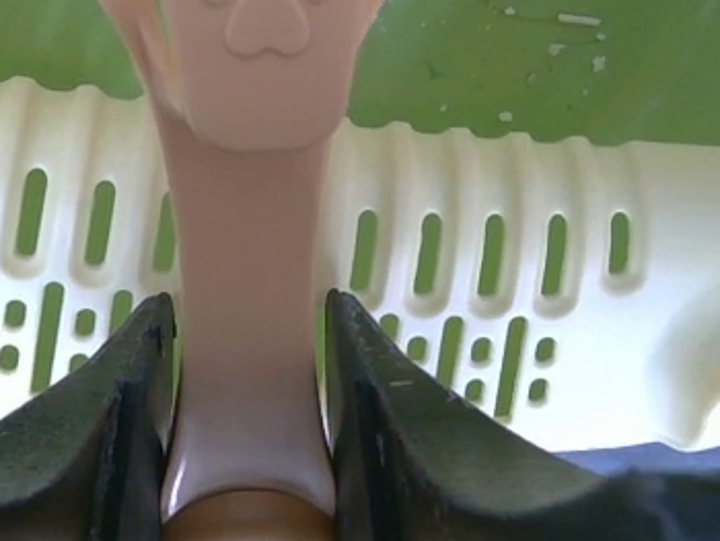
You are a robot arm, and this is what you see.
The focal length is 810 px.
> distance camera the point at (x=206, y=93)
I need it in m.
0.09 m.
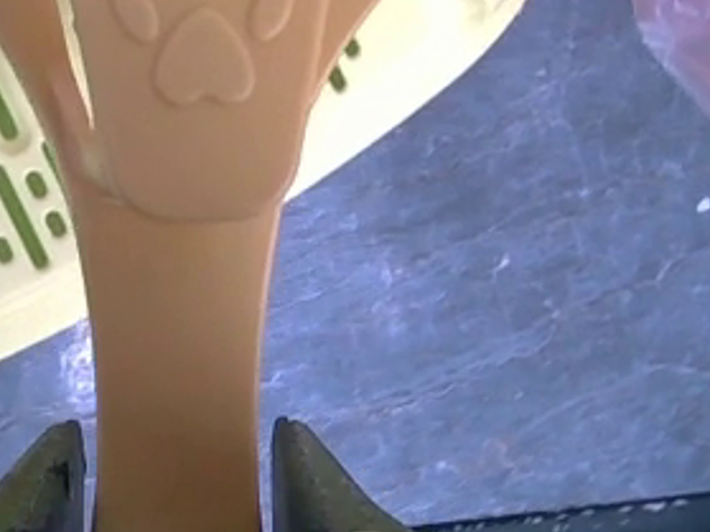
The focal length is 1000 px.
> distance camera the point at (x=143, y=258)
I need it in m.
0.10 m.
